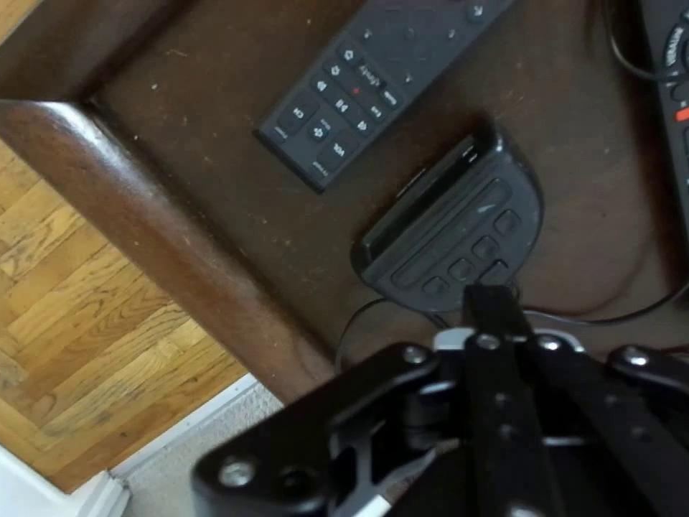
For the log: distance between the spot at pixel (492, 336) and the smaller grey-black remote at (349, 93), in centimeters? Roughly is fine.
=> 15 centimeters
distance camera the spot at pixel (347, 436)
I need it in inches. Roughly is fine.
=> 4 inches
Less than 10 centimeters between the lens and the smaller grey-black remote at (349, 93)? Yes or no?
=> no
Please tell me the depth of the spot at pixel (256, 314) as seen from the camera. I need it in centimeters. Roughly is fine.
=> 29 centimeters
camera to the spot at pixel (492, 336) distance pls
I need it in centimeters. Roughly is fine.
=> 13 centimeters
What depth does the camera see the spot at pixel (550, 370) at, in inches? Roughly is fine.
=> 4 inches
